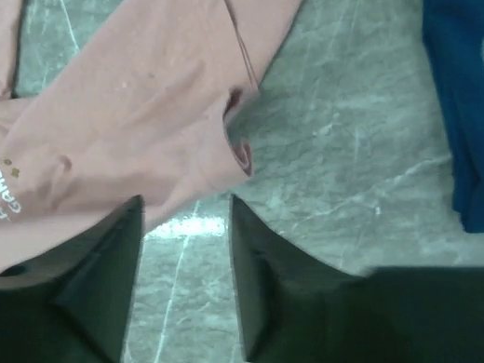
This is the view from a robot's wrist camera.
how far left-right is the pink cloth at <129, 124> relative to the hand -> Left 62 millimetres
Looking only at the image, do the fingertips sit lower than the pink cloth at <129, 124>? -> Yes
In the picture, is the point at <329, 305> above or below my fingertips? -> Below
